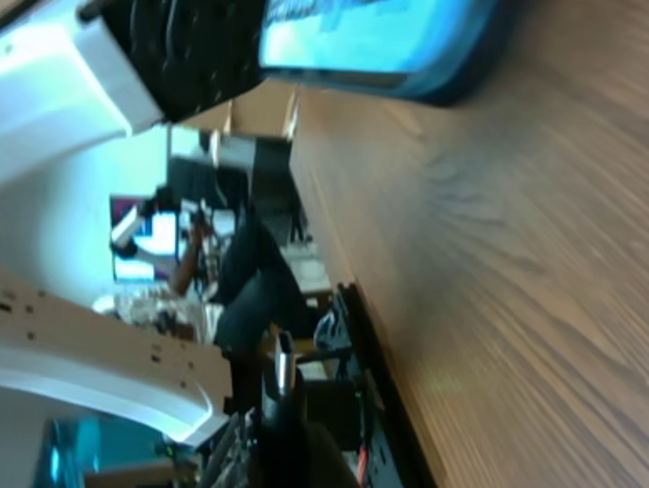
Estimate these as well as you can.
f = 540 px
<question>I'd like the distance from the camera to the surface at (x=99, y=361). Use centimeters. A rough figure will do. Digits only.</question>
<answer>35</answer>
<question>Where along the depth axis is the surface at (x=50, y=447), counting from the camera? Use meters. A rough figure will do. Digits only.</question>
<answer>4.23</answer>
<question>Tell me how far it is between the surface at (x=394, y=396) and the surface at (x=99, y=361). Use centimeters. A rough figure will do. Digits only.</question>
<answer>26</answer>
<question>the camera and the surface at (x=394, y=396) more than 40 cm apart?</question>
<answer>Yes</answer>
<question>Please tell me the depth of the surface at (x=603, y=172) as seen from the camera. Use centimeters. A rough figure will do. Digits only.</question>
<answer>26</answer>
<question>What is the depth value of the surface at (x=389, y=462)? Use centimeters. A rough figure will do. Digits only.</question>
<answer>43</answer>
